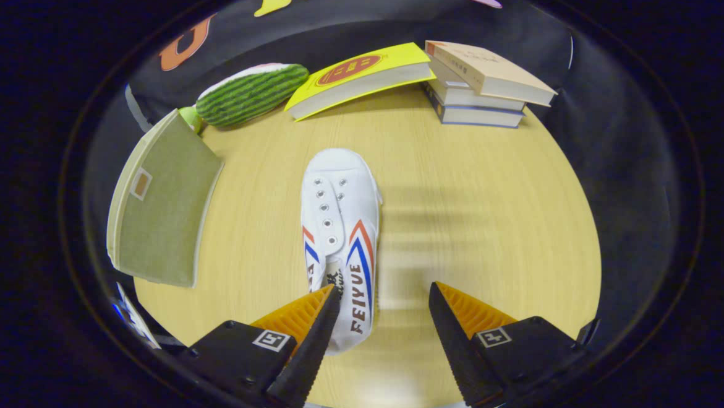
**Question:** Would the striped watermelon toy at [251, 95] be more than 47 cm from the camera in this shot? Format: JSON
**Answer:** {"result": false}

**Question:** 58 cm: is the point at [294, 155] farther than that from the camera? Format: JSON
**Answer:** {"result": false}

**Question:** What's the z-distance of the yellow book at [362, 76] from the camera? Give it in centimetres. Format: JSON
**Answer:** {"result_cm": 25.1}

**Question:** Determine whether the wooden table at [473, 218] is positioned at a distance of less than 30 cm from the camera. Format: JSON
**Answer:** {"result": true}

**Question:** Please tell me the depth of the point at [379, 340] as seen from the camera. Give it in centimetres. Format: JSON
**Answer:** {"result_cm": 15.6}

